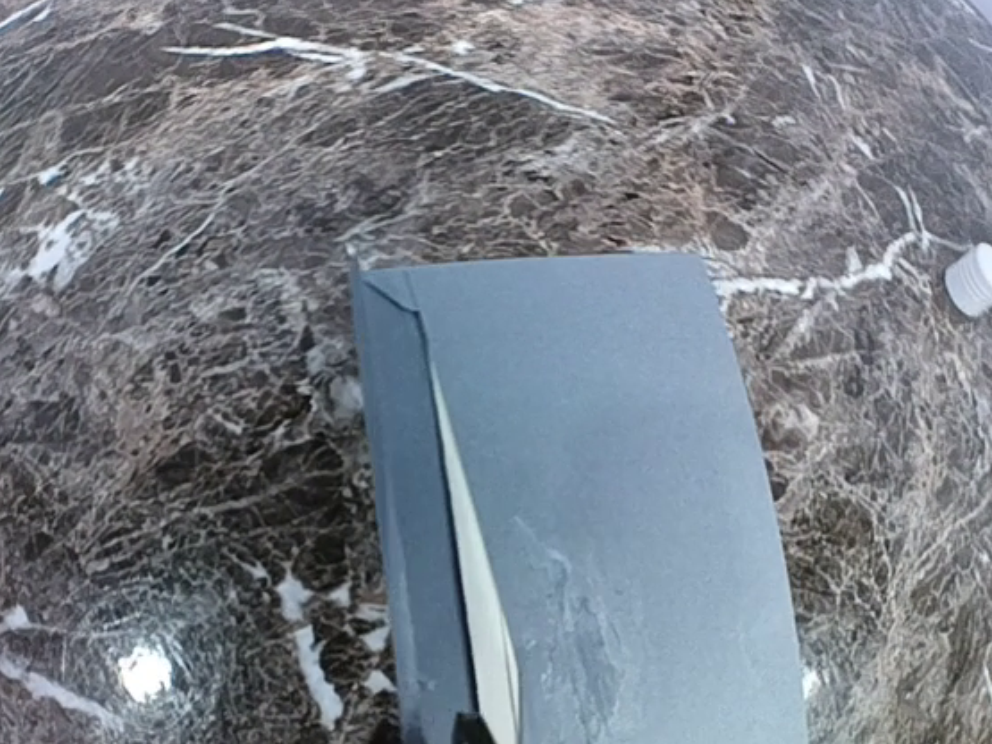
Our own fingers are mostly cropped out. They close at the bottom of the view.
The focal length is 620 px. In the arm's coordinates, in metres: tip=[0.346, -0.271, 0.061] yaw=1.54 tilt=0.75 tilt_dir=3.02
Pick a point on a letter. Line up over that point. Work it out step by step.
Letter: at (476, 592)
Where the gripper would land: (414, 702)
Error right in the image ~ 0.015 m
Error up in the image ~ 0.026 m
Image right, in the arm's axes = (cos(yaw), sin(yaw)) = (cos(1.54), sin(1.54)) = (0.031, 1.000)
Image up, in the arm's axes = (-sin(yaw), cos(yaw)) = (-1.000, 0.031)
Move = error right * image right + error up * image up = 0.015 * (0.031, 1.000) + 0.026 * (-1.000, 0.031) = (-0.026, 0.016) m
New position = tip + move = (0.346, -0.271) + (-0.026, 0.016) = (0.320, -0.255) m
Distance to move = sqrt((-0.026)**2 + 0.016**2) = 0.031 m
Lined up already (within 0.02 m)? 0.031 >= 0.02, so no
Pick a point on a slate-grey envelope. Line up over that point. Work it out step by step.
Slate-grey envelope: at (628, 517)
Where the gripper would land: (414, 702)
Error right in the image ~ 0.057 m
Error up in the image ~ 0.044 m
Image right, in the arm's axes = (cos(yaw), sin(yaw)) = (cos(1.54), sin(1.54)) = (0.031, 1.000)
Image up, in the arm's axes = (-sin(yaw), cos(yaw)) = (-1.000, 0.031)
Move = error right * image right + error up * image up = 0.057 * (0.031, 1.000) + 0.044 * (-1.000, 0.031) = (-0.042, 0.058) m
New position = tip + move = (0.346, -0.271) + (-0.042, 0.058) = (0.304, -0.213) m
Distance to move = sqrt((-0.042)**2 + 0.058**2) = 0.072 m
Lined up already (within 0.02 m)? 0.072 >= 0.02, so no
